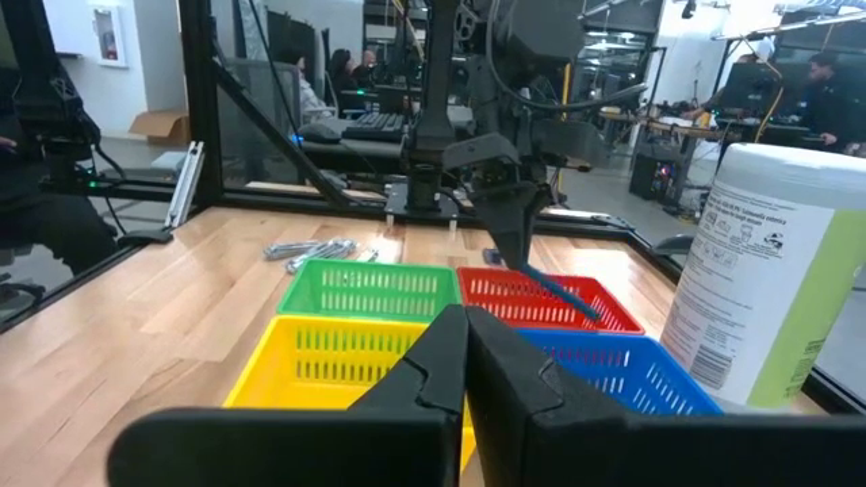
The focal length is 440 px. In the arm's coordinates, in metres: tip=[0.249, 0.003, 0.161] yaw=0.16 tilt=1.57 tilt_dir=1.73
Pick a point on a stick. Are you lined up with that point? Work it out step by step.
Stick: at (562, 294)
Where the gripper would land if lowered straight down: below the image
Error right in the image ~ 0.130 m
Error up in the image ~ 0.284 m
Image right, in the arm's axes = (cos(yaw), sin(yaw)) = (cos(0.16), sin(0.16)) = (0.987, 0.159)
Image up, in the arm's axes = (-sin(yaw), cos(yaw)) = (-0.159, 0.987)
Move = error right * image right + error up * image up = 0.130 * (0.987, 0.159) + 0.284 * (-0.159, 0.987) = (0.083, 0.301) m
Goal = tip + move = (0.249, 0.003) + (0.083, 0.301) = (0.332, 0.304) m
Distance to move = sqrt(0.083**2 + 0.301**2) = 0.312 m
Lined up (within 0.02 m)? 0.312 >= 0.02, so no
